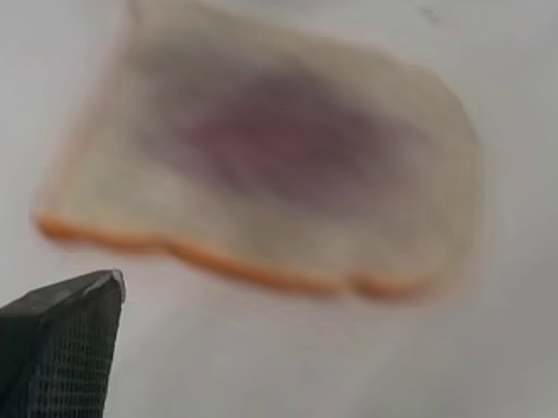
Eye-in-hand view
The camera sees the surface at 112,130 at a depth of 21 centimetres.
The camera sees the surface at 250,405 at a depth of 18 centimetres.
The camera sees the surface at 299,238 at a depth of 20 centimetres.
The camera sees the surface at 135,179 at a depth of 21 centimetres.
